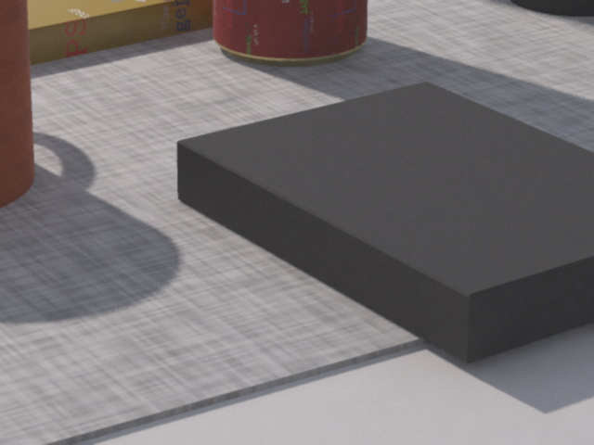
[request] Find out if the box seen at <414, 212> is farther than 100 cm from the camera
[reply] No.
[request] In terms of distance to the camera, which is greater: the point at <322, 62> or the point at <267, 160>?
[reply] The point at <322, 62>.
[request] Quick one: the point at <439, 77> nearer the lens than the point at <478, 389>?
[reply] No.
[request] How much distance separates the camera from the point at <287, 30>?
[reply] About 90.9 cm.
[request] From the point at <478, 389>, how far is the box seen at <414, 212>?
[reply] About 8.1 cm.
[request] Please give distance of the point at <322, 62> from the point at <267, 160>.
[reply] About 17.4 cm.
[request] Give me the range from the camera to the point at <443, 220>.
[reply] About 70.6 cm.
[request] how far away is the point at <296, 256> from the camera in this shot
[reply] About 72.5 cm.
